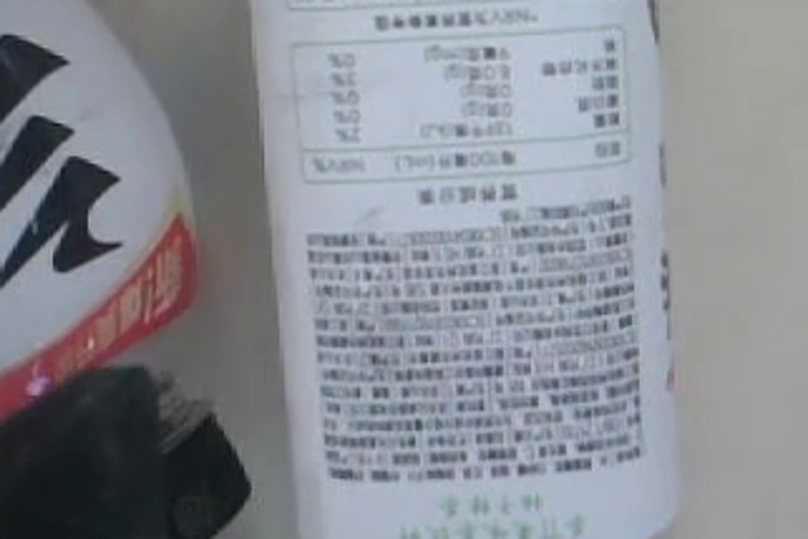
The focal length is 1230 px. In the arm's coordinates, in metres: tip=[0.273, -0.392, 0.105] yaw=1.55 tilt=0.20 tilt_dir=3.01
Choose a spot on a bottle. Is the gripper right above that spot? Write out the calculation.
Bottle: pixel (461, 162)
Going straight down, the gripper lands at: (585, 293)
Gap right in the image ~ -0.017 m
Gap up in the image ~ 0.020 m
Image right, in the arm's axes = (cos(yaw), sin(yaw)) = (cos(1.55), sin(1.55)) = (0.021, 1.000)
Image up, in the arm's axes = (-sin(yaw), cos(yaw)) = (-1.000, 0.021)
Move = gap right * image right + gap up * image up = -0.017 * (0.021, 1.000) + 0.020 * (-1.000, 0.021) = (-0.020, -0.017) m
Goal = tip + move = (0.273, -0.392) + (-0.020, -0.017) = (0.253, -0.409) m
Length of the move = sqrt((-0.020)**2 + (-0.017)**2) = 0.026 m
Lined up (within 0.02 m)? 0.026 >= 0.02, so no
